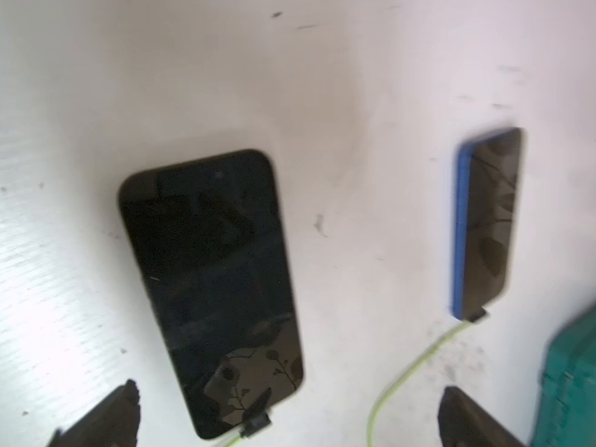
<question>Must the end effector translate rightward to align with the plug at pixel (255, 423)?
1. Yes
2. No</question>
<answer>2</answer>
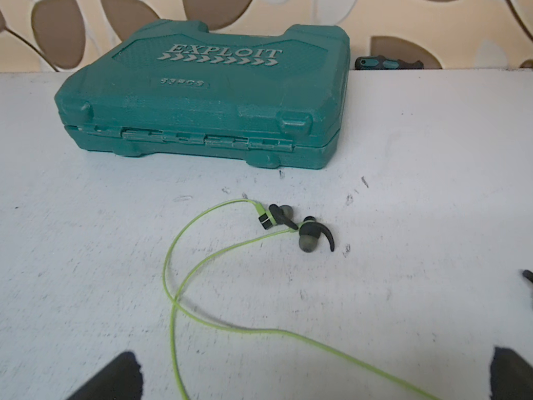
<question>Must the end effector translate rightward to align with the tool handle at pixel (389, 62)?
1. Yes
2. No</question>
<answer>1</answer>
